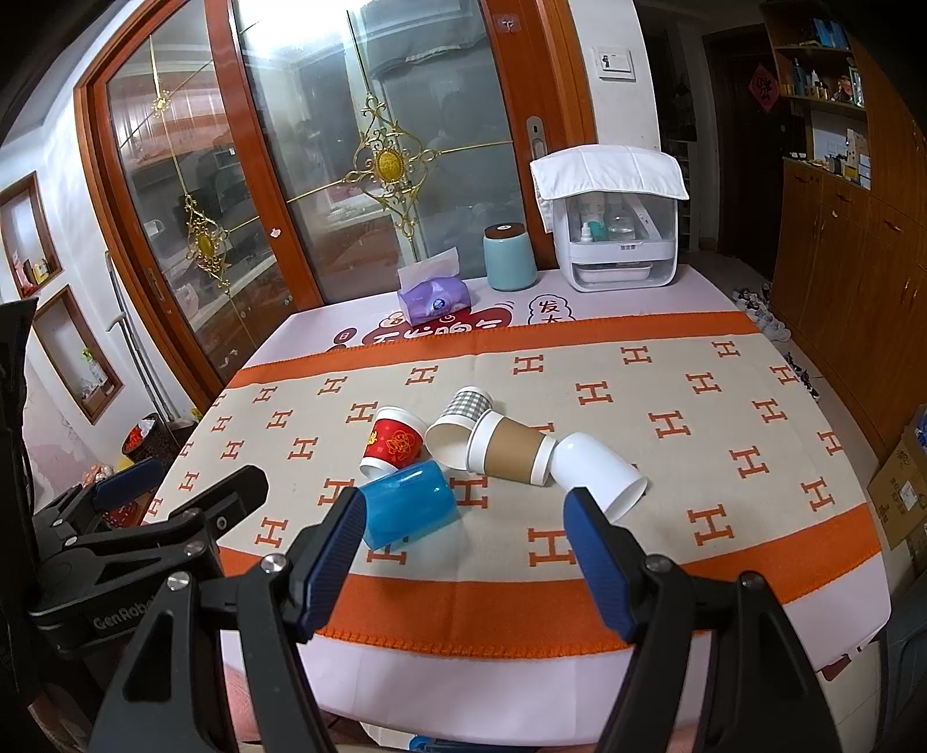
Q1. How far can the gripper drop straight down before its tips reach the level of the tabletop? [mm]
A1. 212 millimeters

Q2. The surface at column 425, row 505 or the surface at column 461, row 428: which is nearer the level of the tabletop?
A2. the surface at column 425, row 505

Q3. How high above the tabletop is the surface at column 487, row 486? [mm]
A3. 0 millimeters

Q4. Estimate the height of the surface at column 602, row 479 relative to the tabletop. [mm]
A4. 52 millimeters

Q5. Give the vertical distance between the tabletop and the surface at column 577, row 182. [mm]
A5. 229 millimeters

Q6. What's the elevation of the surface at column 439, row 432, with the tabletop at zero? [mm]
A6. 53 millimeters

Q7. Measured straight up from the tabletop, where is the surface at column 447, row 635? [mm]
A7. 0 millimeters

